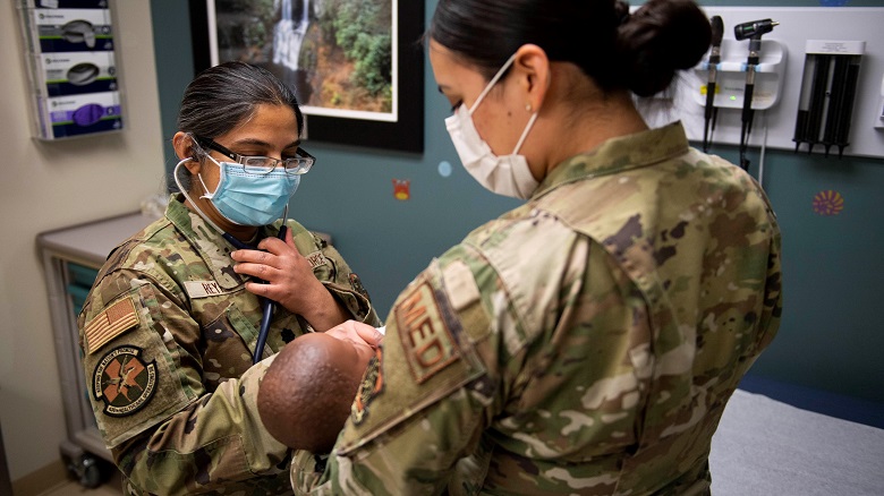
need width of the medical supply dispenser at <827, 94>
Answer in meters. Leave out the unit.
0.089
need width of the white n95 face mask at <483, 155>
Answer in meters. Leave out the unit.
0.116
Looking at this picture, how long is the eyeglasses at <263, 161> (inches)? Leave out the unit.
6.5
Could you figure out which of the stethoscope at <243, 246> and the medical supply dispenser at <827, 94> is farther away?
medical supply dispenser
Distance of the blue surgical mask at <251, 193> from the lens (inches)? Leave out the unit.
59.4
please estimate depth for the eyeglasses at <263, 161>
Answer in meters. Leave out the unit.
1.516
